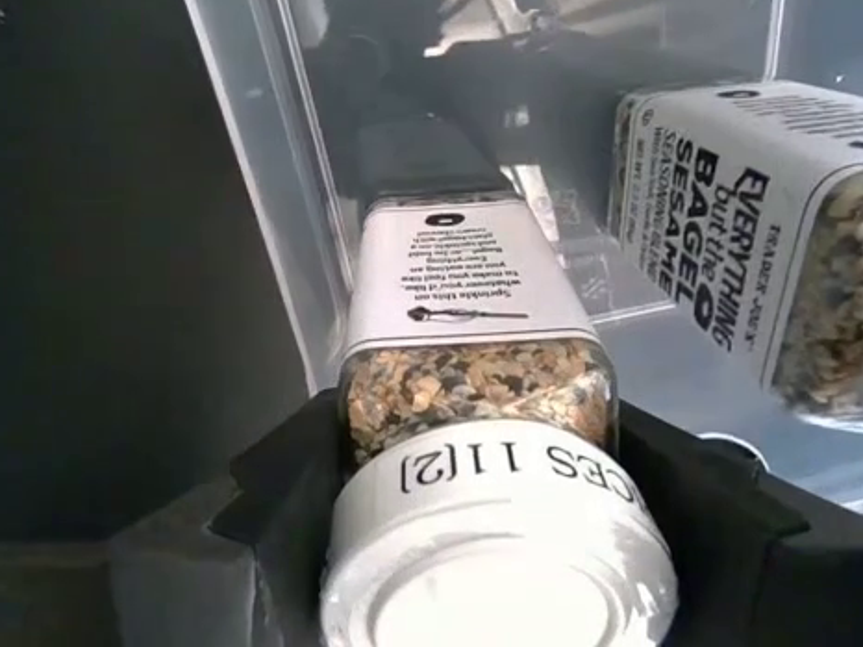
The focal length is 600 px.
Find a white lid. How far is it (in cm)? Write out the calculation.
Location: (500, 547)
Edges: (334, 533), (656, 533)
Apparent size = 656 - 334 = 322 px
Physical size ~ 3.8 cm
Depth = focal length * physical size / apparent size = 600 * 3.8 / 322 = 7.1 cm
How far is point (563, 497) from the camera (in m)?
0.07
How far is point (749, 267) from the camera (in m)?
0.11
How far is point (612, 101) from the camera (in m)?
0.16
